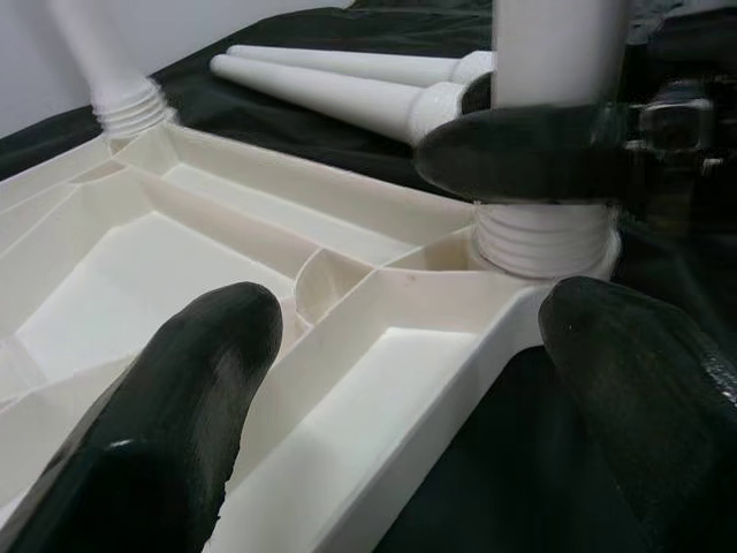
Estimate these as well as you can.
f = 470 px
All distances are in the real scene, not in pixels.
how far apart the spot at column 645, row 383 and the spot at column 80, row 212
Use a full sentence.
The vector from the spot at column 645, row 383 to the spot at column 80, row 212 has a length of 30.8 cm.
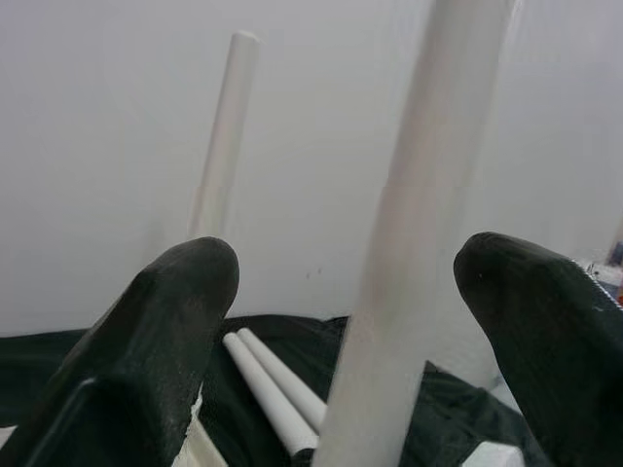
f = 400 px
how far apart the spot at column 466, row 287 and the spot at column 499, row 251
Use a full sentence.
The vector from the spot at column 466, row 287 to the spot at column 499, row 251 has a length of 1.6 cm.
